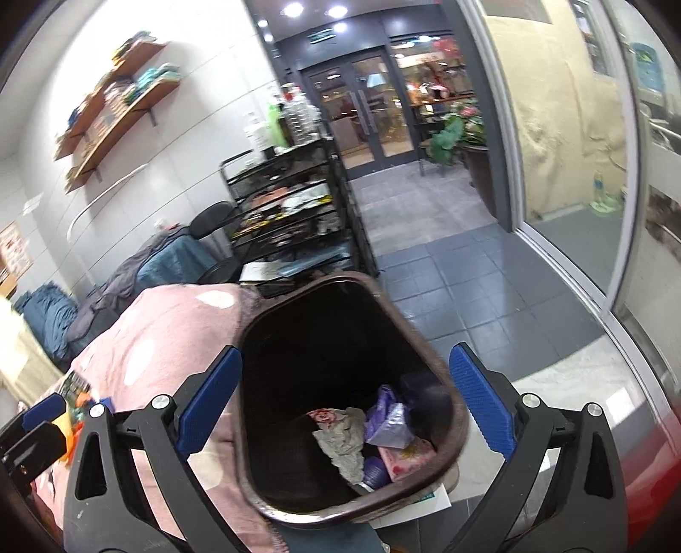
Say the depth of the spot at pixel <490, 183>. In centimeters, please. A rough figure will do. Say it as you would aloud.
One hundred fifty-five centimetres.
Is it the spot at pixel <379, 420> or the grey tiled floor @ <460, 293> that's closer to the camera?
The spot at pixel <379, 420>.
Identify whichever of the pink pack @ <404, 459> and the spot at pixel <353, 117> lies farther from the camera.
The spot at pixel <353, 117>.
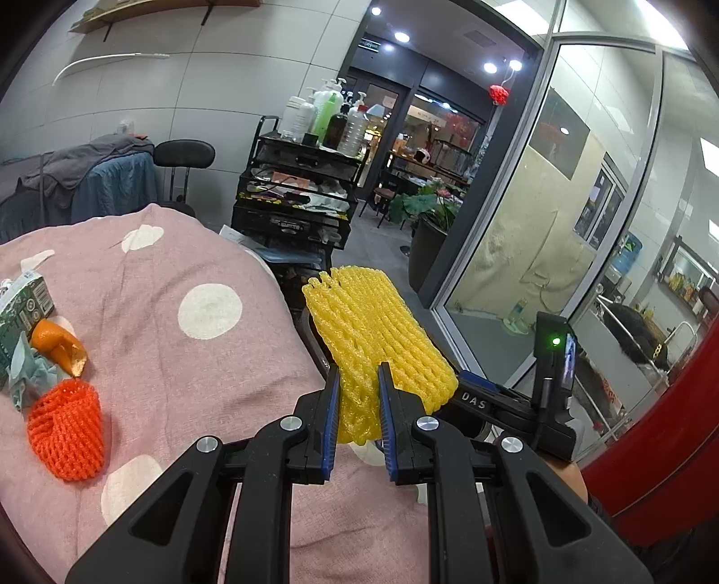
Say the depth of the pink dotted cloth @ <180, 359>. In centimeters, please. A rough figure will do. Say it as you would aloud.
Twenty centimetres.
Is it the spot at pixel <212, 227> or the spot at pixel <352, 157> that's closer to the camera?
The spot at pixel <352, 157>.
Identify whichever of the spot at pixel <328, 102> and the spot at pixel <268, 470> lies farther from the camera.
The spot at pixel <328, 102>.
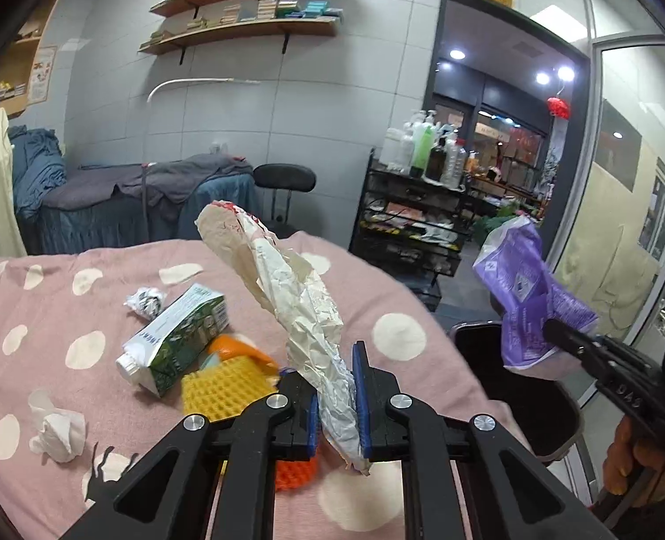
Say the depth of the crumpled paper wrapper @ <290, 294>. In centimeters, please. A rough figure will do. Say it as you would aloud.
Ten centimetres.
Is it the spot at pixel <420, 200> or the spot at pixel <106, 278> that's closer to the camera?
The spot at pixel <106, 278>.
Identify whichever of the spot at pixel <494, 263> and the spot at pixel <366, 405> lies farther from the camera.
The spot at pixel <494, 263>.
